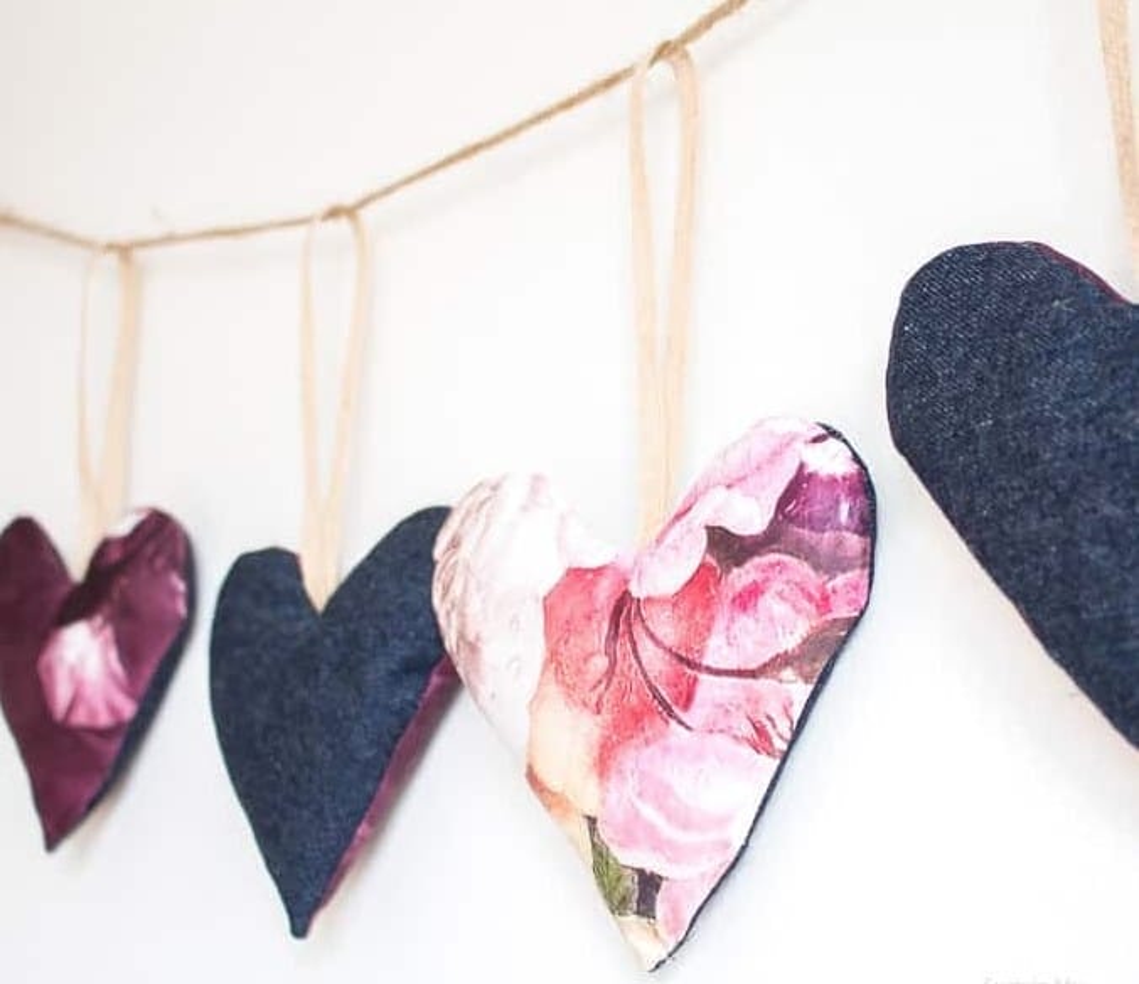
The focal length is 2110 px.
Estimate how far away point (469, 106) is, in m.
0.55
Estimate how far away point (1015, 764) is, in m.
0.42
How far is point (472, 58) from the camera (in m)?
0.55
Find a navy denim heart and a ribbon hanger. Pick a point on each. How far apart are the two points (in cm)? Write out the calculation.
Navy denim heart: pixel (326, 701), depth: about 52.3 cm
Ribbon hanger: pixel (646, 300), depth: about 48.3 cm
Gap in the image plane: about 12.3 cm
Depth gap = 52.3 - 48.3 = 4.0 cm
Total distance = sqrt(gap in the image plane^2 + depth gap^2) = sqrt(12.3^2 + 4.0^2) = 12.9 cm
